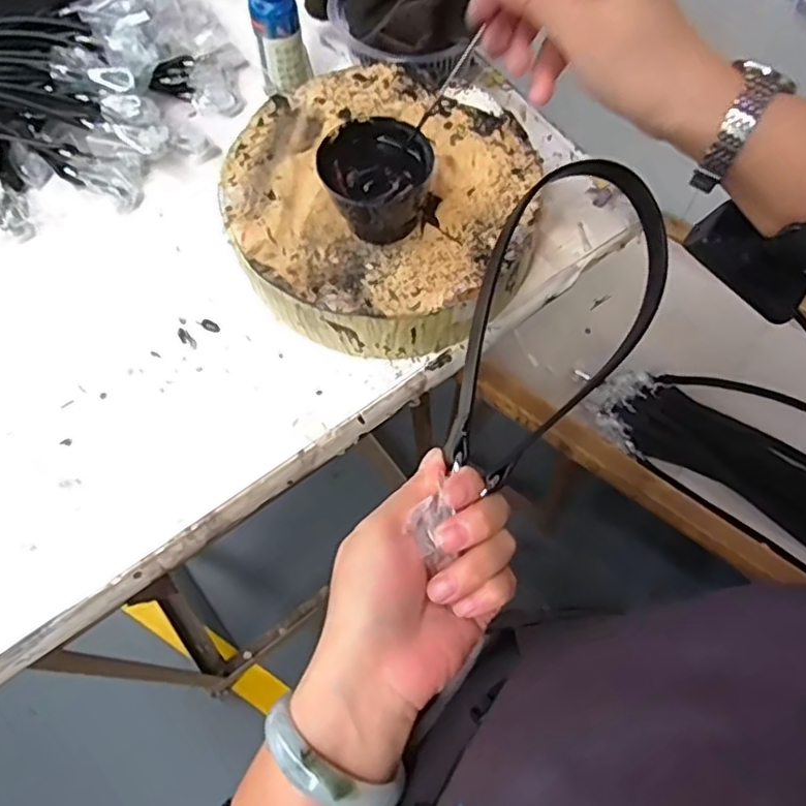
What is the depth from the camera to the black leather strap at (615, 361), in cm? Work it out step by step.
Edge pixels: (639, 177), (479, 499)
Actual span across the line of sight ~ 19.4 cm
Apparent span = sqrt((639 - 479)**2 + (499 - 177)**2) = 360 px
Focal length ~ 660 px
Distance from the camera = focal length * actual span / apparent span = 660 * 19.4 / 360 = 35.6 cm
